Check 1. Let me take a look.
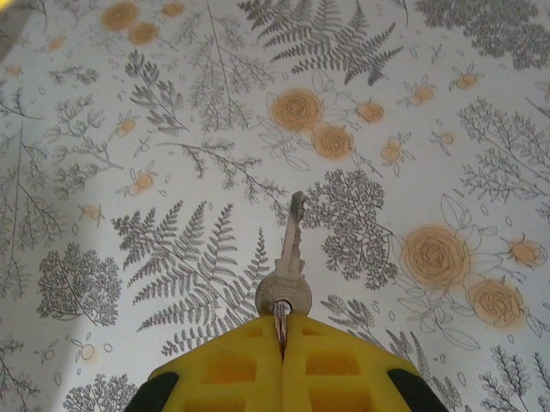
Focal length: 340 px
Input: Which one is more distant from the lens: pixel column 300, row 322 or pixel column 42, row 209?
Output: pixel column 42, row 209
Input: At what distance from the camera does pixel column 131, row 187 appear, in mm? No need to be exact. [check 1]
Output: 255 millimeters
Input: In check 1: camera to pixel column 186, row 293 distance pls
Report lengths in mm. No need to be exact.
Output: 220 millimeters
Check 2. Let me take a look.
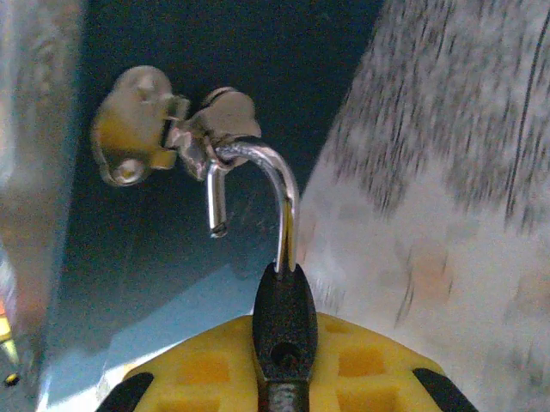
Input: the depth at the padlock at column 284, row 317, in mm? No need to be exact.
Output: 74 millimeters
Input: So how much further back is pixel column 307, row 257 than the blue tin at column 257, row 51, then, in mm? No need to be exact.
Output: 47 millimeters
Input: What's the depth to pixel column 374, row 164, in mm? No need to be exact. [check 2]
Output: 99 millimeters
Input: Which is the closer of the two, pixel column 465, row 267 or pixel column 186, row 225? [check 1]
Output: pixel column 465, row 267
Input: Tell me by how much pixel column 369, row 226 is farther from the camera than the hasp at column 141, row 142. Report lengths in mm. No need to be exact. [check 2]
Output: 35 millimeters
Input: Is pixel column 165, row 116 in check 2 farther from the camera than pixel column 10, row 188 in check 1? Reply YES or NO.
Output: NO
